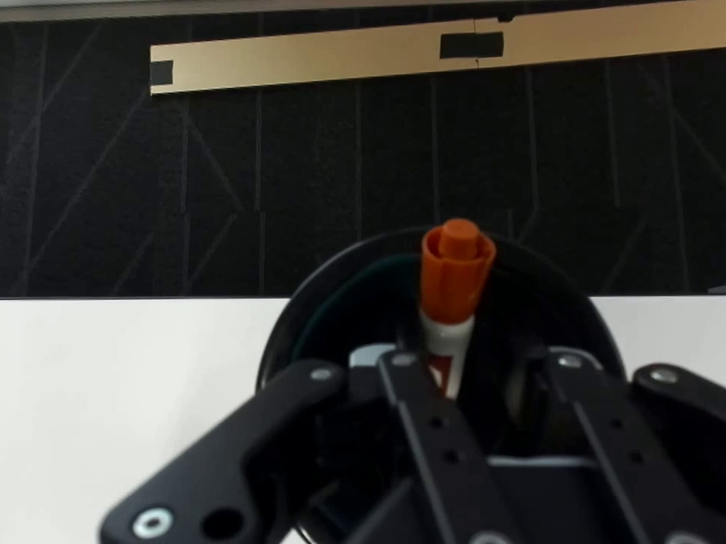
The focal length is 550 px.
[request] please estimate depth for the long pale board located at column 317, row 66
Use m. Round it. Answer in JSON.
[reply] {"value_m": 1.10}
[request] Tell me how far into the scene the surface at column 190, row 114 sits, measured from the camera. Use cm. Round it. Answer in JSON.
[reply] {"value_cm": 109}
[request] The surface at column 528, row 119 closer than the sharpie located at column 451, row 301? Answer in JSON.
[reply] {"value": false}
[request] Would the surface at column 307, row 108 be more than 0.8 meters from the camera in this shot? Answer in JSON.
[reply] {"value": true}
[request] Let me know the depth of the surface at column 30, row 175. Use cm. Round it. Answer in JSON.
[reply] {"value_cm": 108}
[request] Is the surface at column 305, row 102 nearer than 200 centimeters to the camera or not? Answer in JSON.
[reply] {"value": true}
